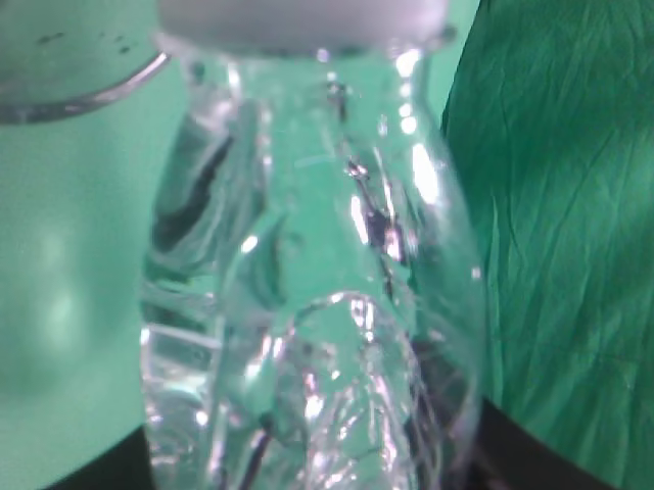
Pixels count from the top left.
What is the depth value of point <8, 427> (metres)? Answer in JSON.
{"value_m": 0.149}
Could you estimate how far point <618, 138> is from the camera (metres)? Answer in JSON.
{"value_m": 0.414}
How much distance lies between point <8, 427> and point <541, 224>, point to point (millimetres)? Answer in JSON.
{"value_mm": 386}
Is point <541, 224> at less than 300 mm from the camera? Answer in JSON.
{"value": false}
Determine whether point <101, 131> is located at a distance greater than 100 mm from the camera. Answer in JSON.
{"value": true}
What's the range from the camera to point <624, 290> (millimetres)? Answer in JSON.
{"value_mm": 383}
